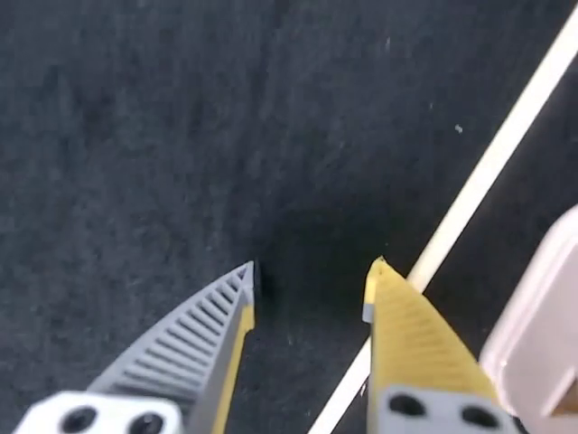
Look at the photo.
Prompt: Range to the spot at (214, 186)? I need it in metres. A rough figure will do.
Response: 0.13 metres

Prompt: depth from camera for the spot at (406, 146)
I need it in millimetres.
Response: 127 millimetres

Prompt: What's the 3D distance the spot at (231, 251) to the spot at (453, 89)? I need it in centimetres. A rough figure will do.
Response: 9 centimetres

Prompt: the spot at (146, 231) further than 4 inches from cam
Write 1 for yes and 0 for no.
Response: 1

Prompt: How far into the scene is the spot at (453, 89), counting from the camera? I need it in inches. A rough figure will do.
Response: 5 inches

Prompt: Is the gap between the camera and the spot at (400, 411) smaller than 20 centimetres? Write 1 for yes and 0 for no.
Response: 1

